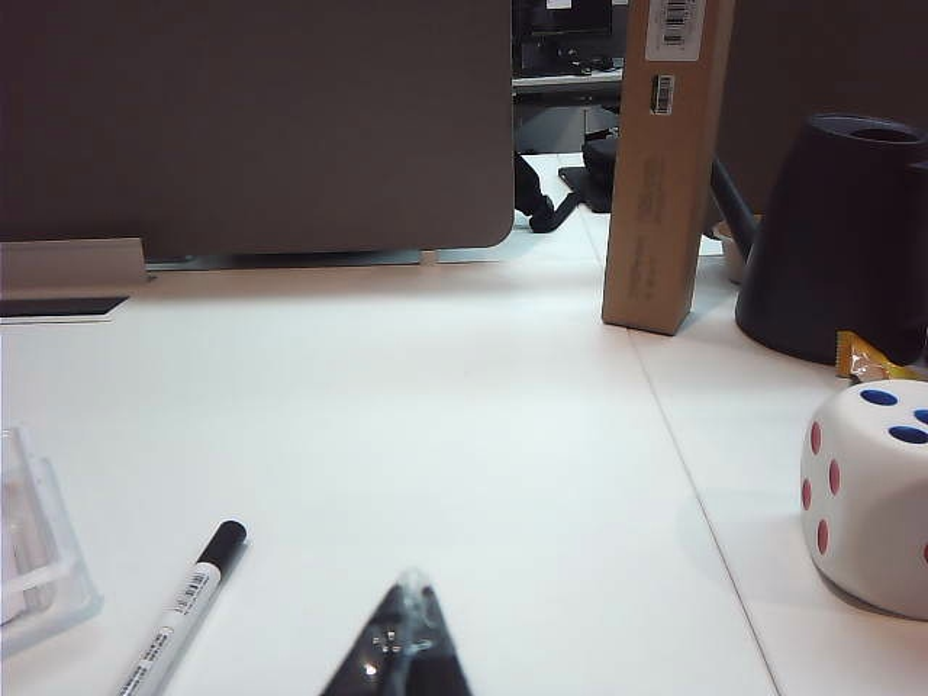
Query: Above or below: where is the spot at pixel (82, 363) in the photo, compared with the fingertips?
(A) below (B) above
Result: (B) above
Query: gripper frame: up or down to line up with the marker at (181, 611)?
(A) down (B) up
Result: (A) down
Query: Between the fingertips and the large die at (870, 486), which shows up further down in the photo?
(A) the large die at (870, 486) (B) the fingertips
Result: (B) the fingertips
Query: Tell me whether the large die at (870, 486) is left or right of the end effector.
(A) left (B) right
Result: (B) right
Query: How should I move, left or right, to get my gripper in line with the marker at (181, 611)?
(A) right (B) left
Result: (B) left
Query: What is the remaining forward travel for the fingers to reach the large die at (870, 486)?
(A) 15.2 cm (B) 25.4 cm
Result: (A) 15.2 cm
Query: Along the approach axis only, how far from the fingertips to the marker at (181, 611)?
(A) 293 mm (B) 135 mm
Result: (B) 135 mm
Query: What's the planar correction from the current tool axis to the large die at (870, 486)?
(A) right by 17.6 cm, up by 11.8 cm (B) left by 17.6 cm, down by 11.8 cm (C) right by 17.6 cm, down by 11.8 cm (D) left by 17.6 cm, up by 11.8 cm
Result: (C) right by 17.6 cm, down by 11.8 cm
